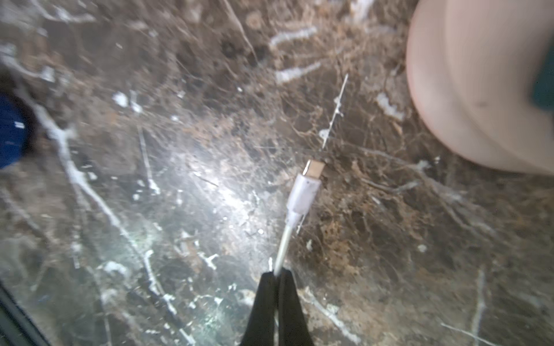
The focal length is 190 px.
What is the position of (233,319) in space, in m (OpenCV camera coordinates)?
(-0.029, 0.092, 0.129)

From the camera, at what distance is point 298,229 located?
0.111 m

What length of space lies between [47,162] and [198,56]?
0.476ft

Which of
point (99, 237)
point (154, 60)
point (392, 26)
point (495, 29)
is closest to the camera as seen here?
point (495, 29)

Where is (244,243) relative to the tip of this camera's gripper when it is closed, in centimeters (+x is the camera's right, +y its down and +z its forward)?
(-2.0, -1.0, 2.5)

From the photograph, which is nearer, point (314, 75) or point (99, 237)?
point (314, 75)

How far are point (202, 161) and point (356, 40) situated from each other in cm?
10.2

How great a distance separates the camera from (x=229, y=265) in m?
0.124

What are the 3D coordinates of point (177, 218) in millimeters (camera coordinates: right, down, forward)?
(-65, 29, 128)

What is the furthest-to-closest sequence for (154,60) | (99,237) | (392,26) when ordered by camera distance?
(99,237) > (154,60) > (392,26)

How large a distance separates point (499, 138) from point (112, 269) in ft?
0.752

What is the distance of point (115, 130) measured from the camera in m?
0.129

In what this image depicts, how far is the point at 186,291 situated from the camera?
5.29 inches

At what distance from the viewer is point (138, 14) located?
11.5 cm

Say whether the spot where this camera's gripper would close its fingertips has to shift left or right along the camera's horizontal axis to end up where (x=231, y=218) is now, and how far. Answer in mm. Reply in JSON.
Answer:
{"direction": "left", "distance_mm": 28}

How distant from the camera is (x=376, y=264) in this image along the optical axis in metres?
0.105

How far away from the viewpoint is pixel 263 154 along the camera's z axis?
0.360ft

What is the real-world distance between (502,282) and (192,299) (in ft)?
0.577

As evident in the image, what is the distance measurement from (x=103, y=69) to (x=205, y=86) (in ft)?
0.243

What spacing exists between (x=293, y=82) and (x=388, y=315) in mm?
129

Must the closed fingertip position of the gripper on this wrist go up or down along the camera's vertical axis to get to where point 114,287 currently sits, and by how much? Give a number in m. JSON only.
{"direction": "down", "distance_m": 0.032}

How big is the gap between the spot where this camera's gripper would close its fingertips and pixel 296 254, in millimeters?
22

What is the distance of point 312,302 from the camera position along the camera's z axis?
0.379 ft

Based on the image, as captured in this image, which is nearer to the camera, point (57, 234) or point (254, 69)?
point (254, 69)

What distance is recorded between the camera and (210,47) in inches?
4.25

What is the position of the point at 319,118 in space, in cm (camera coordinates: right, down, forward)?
(2.3, -2.6, 10.1)
